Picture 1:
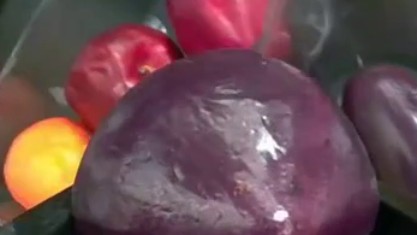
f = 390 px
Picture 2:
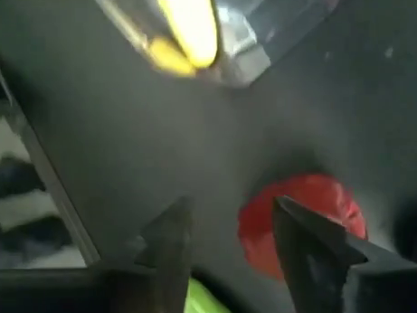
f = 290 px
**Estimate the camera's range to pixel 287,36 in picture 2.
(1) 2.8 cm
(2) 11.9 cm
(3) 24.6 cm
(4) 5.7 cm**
(3) 24.6 cm

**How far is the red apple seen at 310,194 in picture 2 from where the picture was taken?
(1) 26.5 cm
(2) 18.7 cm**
(2) 18.7 cm

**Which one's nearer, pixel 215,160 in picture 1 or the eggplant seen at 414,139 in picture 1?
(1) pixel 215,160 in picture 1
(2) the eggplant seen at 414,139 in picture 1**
(1) pixel 215,160 in picture 1

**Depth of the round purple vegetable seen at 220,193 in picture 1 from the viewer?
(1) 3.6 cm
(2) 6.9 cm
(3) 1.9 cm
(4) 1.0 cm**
(2) 6.9 cm

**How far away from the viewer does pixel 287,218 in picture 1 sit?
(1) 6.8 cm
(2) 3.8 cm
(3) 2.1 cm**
(1) 6.8 cm

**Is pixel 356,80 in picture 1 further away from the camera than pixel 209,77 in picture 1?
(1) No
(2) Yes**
(2) Yes

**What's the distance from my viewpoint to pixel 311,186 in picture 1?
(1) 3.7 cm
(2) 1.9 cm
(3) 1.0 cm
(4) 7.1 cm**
(4) 7.1 cm

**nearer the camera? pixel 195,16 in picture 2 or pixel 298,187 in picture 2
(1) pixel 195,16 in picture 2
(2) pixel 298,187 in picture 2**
(2) pixel 298,187 in picture 2

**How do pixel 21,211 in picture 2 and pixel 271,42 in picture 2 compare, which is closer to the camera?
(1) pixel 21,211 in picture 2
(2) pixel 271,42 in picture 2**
(2) pixel 271,42 in picture 2

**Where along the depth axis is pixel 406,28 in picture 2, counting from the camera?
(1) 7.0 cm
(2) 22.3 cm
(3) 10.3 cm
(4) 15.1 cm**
(2) 22.3 cm

